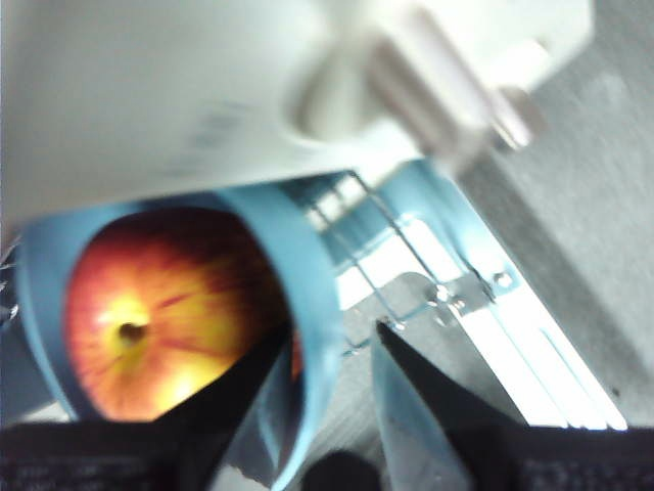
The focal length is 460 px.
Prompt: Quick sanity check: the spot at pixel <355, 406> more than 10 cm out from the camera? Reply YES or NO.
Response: YES

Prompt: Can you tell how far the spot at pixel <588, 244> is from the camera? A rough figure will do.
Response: 20 cm

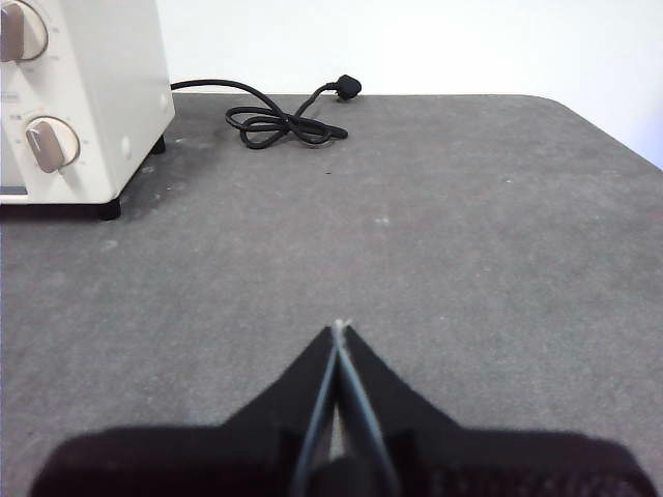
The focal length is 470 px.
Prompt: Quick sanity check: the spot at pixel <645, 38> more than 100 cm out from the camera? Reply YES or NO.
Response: NO

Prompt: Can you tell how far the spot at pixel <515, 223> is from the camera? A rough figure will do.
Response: 42 cm

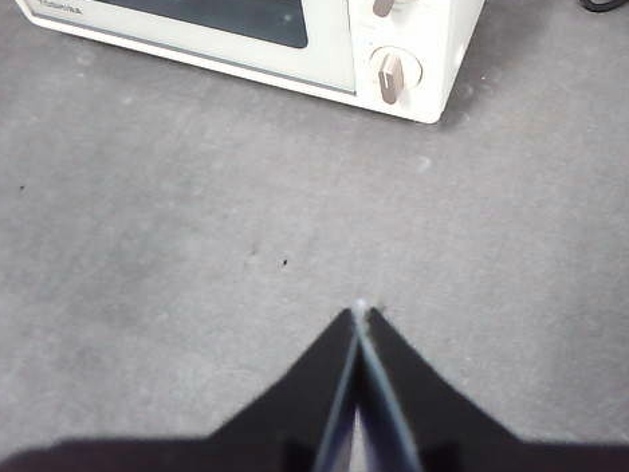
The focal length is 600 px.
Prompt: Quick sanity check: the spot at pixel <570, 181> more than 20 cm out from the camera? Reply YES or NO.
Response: YES

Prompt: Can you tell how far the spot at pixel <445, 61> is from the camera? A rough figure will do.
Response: 39 cm

